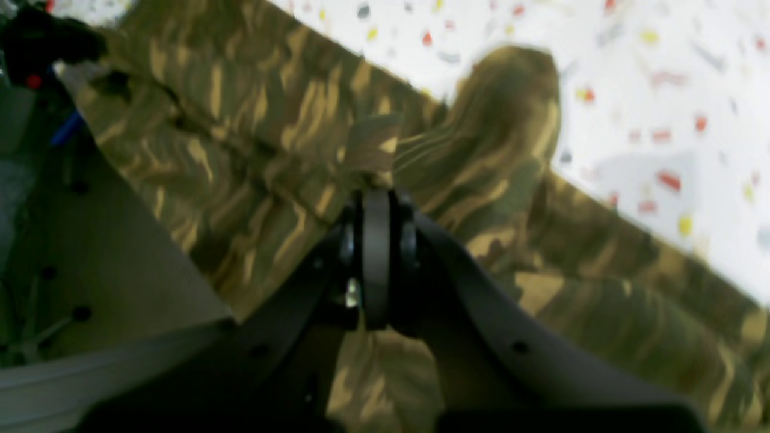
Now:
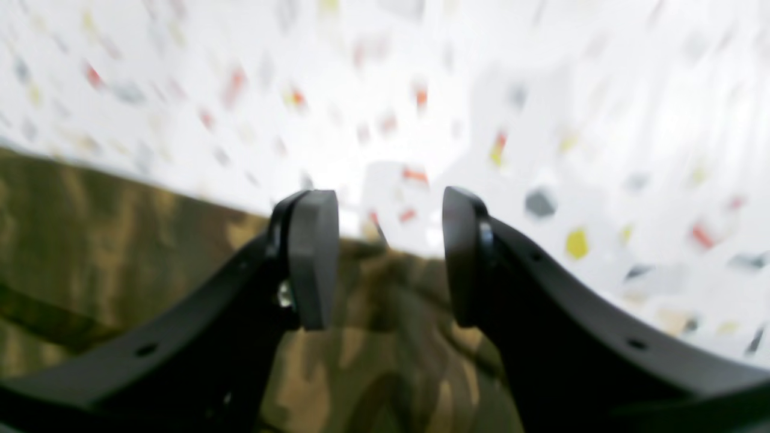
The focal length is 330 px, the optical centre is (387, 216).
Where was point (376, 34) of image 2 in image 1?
[638, 83]
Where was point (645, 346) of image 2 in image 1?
on the gripper
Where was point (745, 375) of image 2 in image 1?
on the gripper
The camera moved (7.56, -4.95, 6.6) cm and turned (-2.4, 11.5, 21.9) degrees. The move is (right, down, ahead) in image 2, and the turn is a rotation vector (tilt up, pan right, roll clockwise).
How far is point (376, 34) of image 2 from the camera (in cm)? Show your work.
Same point in image 1: (638, 83)
Lens distortion: small
With the camera's turn undone = (638, 83) rotated by (2.4, -11.5, -21.9) degrees = (490, 16)
Parallax in x = 490 - 376 = 114 px
Pixels from centre = 490 - 387 = 103 px
Depth = (focal length * move right - pixels from centre * move ahead) / parallax = (330 * 7.56 - 103 * 6.6) / 114 = (2494.8 - 679.8) / 114 = 1815 / 114 = 15.9 cm
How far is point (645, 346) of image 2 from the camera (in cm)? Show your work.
Same point in image 1: it moves with the camera, so can't triangulate
Estimated depth: about 5.2 cm
